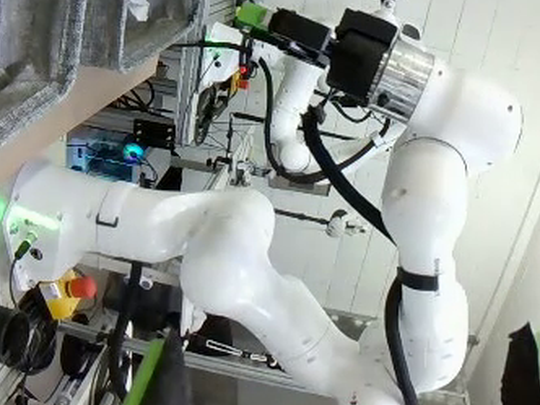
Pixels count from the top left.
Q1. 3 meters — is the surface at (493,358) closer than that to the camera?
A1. no

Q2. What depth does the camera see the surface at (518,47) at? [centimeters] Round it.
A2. Somewhere near 327 centimeters.

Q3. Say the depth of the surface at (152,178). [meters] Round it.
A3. Roughly 2.51 meters.

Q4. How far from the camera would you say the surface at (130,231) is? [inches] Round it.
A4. Estimated at 33 inches.

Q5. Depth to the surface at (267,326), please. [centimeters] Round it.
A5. 78 centimeters.

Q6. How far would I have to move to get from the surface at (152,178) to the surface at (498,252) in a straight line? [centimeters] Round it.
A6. ~259 centimeters

